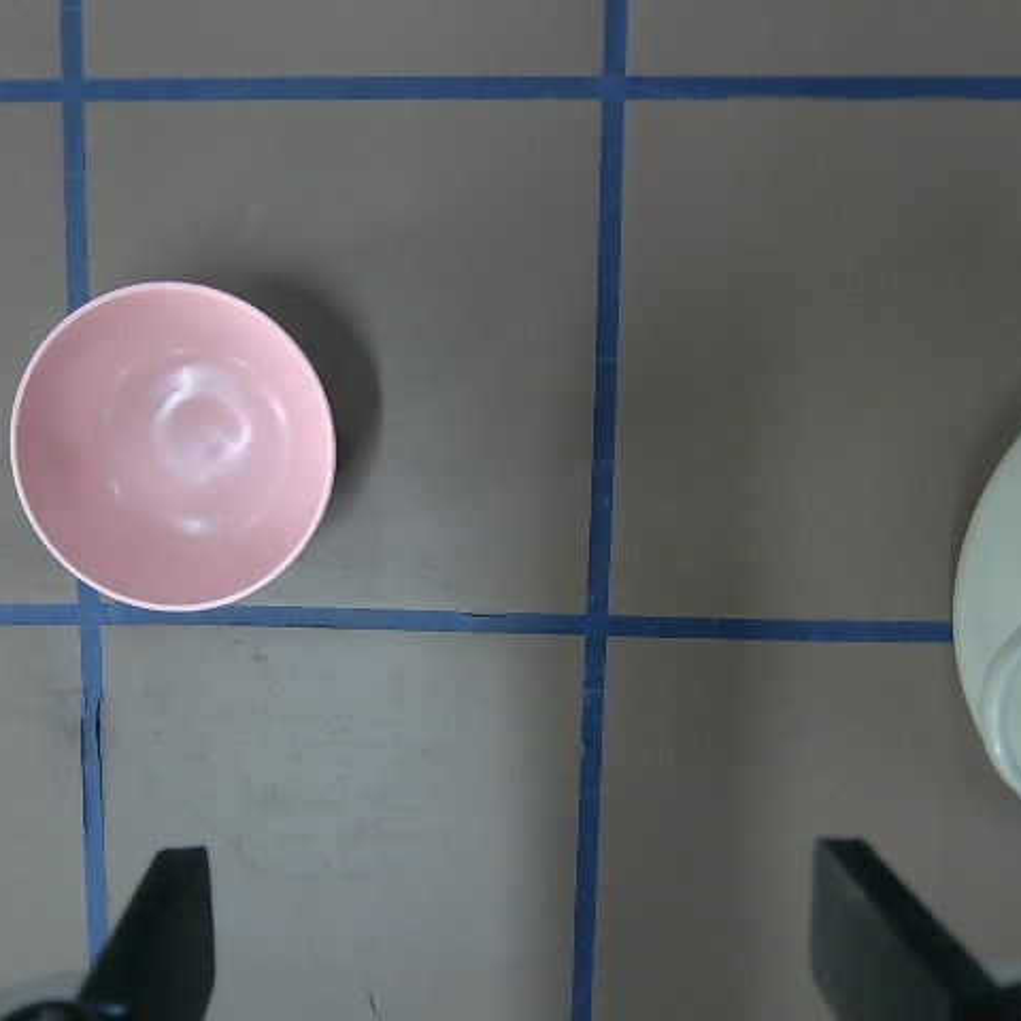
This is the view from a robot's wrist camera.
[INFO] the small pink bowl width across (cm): 13.5
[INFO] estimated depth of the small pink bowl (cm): 44.9
